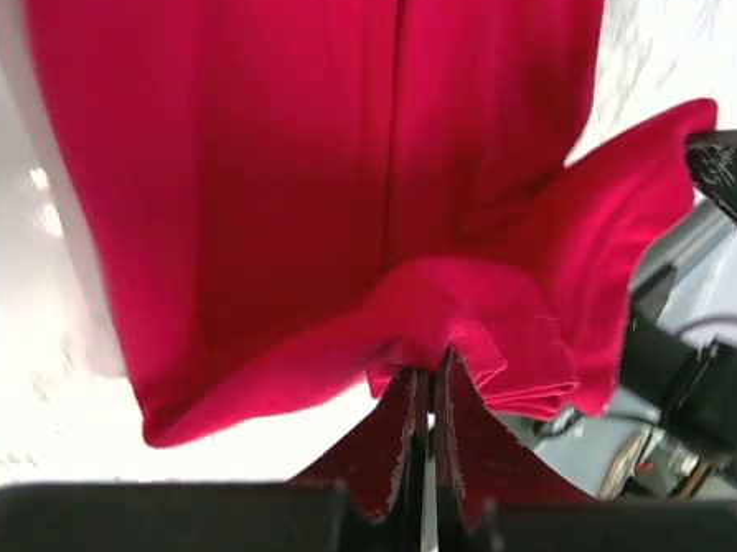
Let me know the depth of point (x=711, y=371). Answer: Around 45.6 centimetres.
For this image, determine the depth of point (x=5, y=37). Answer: Around 12.8 centimetres.
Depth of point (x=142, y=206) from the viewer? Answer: Around 16.0 centimetres.
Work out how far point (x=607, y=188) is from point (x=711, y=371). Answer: Around 31.3 centimetres.
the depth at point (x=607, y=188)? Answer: Around 21.6 centimetres.
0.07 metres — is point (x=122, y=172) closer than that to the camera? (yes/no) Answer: No.
